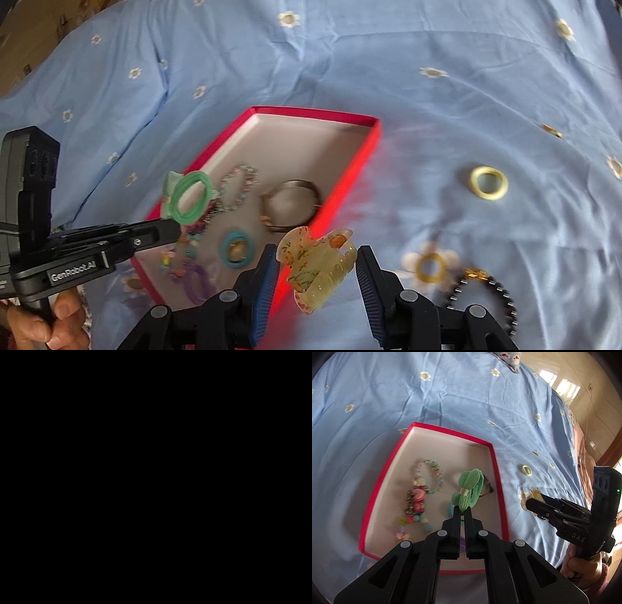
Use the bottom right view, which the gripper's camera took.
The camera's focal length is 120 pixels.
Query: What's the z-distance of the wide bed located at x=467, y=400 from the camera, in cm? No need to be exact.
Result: 41 centimeters
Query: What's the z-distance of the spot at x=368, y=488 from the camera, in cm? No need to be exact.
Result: 15 centimeters
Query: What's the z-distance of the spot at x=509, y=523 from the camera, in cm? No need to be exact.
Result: 20 centimeters
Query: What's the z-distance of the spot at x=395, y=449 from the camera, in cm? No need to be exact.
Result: 19 centimeters
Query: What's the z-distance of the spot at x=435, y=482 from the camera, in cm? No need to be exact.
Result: 21 centimeters
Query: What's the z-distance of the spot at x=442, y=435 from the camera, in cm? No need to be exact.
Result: 28 centimeters
